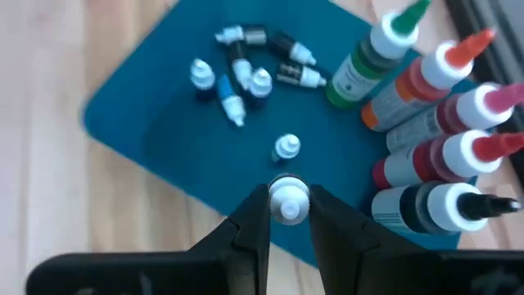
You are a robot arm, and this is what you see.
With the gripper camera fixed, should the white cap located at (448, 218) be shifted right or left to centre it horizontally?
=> left
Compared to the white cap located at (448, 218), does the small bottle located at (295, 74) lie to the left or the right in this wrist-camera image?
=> left
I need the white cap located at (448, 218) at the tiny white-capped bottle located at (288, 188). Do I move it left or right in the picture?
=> left
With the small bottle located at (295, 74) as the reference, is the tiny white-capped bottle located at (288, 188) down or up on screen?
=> down
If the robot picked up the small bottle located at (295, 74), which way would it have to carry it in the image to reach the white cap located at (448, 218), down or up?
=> down
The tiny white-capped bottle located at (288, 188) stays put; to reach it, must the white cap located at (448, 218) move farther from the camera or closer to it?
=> closer
